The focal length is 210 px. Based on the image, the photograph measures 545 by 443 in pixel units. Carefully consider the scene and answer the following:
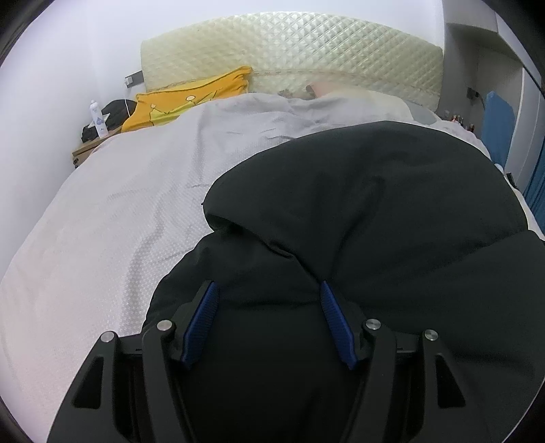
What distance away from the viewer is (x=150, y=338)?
0.210ft

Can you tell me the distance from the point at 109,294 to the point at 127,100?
1.35 meters

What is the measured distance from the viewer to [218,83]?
792 millimetres

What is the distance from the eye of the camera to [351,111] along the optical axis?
55.7 centimetres

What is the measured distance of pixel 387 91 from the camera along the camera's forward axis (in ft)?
2.78

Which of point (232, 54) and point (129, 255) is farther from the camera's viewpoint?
point (232, 54)

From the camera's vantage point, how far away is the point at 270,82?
0.89 metres

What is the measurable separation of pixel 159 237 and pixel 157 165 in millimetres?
238

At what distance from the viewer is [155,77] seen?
828 mm

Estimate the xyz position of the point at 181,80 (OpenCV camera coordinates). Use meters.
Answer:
(-0.477, -0.815, 0.863)

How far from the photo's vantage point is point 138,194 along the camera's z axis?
1.270ft

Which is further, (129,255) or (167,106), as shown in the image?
(167,106)

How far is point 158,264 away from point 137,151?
1.517 feet

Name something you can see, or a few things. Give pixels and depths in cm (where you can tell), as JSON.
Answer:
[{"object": "black jacket", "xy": [358, 211]}, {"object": "grey bed cover", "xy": [111, 211], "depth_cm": 36.7}]

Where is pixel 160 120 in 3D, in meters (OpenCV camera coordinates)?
(-0.466, -0.470, 0.732)

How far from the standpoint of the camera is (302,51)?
0.77 m

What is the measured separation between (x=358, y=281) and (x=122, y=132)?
3.660 feet

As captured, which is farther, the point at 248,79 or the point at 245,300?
the point at 248,79
